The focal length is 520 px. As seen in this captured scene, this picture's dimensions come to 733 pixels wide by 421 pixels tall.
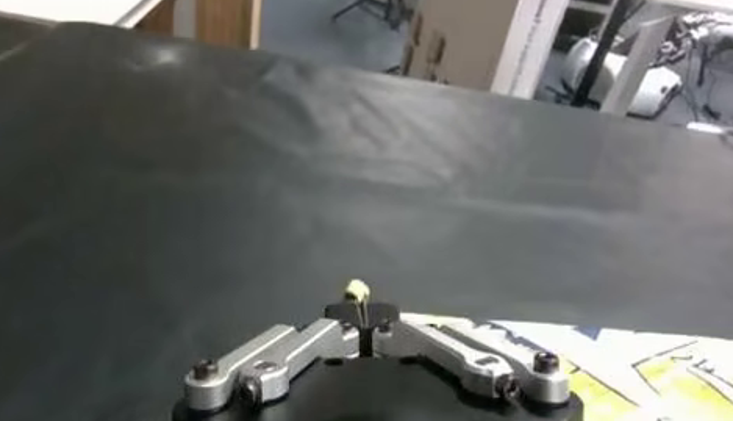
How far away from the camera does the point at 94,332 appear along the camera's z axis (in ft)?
0.712

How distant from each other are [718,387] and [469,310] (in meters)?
0.116

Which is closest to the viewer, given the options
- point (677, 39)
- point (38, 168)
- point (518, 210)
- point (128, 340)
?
point (128, 340)

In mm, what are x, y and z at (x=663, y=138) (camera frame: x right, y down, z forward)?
(290, -71, 512)

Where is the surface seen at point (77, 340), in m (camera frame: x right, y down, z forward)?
(-0.123, 0.055, 0.213)

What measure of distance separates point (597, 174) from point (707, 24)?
2.009 m

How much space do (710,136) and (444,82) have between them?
97.8 cm

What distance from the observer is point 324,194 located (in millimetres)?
330

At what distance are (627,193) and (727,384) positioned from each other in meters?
0.188

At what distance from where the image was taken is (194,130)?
0.357 meters

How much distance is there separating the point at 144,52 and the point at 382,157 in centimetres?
23.7

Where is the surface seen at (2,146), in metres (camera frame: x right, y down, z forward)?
(-0.224, -0.039, 0.300)

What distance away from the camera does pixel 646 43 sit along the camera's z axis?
139.9 centimetres

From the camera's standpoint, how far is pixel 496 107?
0.490 meters

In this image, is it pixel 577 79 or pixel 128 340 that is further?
pixel 577 79

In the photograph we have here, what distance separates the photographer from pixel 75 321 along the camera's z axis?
0.219 m

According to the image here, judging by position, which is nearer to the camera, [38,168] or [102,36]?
[38,168]

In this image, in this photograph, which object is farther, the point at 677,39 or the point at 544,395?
the point at 677,39

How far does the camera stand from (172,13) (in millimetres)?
962

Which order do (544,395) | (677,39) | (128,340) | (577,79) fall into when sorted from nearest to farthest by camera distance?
(544,395) < (128,340) < (677,39) < (577,79)

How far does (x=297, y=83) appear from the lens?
44.8cm

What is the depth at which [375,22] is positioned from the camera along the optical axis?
10.608ft

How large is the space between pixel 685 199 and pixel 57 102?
1.591 ft
